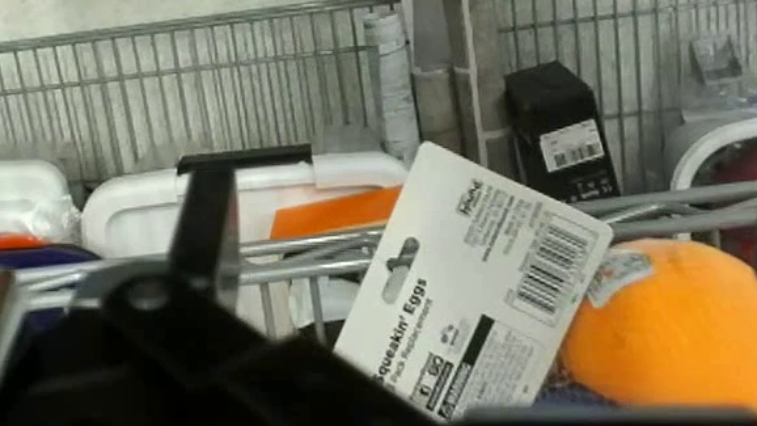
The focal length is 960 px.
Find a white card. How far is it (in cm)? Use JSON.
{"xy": [486, 260], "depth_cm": 35.4}
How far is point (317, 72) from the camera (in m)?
1.04
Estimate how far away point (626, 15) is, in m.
0.99
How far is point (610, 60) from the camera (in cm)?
100.7
